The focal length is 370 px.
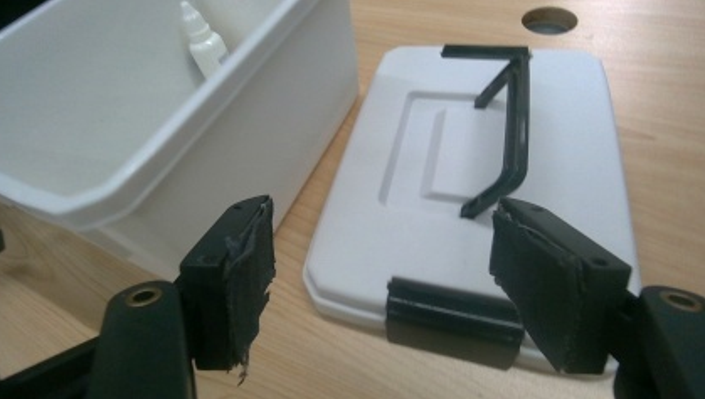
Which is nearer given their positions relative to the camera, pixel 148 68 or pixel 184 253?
pixel 184 253

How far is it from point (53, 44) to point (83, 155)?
0.079m

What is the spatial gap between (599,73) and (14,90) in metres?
0.401

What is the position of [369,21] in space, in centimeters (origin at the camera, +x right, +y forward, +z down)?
(1.8, 40.3, -19.7)

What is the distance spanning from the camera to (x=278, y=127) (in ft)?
0.734

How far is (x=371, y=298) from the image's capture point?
19.7 cm

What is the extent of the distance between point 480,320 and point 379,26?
1.077 feet

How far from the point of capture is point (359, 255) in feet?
0.694

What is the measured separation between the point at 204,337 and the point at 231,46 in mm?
341

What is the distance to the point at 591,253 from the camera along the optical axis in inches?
2.72

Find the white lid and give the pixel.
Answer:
(465, 175)

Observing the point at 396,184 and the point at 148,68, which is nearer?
the point at 396,184

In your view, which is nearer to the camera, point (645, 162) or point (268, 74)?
point (268, 74)

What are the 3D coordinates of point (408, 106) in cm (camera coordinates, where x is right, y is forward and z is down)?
(4.2, 28.0, -7.1)

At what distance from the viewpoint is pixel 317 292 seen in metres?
0.209

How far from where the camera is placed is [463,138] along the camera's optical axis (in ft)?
0.831

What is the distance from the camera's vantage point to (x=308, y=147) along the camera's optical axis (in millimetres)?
266

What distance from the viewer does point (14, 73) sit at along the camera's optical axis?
0.752ft
